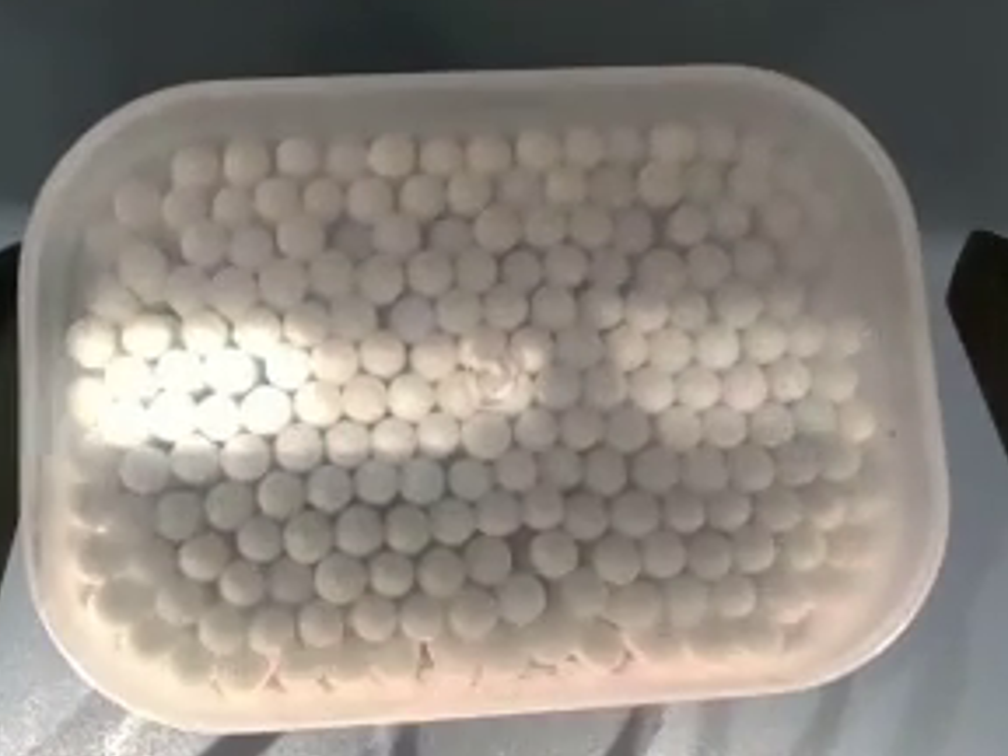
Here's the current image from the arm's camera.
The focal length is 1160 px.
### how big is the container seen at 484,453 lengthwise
Roughly 0.09 metres.

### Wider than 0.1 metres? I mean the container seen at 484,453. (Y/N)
N

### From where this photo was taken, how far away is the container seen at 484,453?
The depth is 0.11 metres.

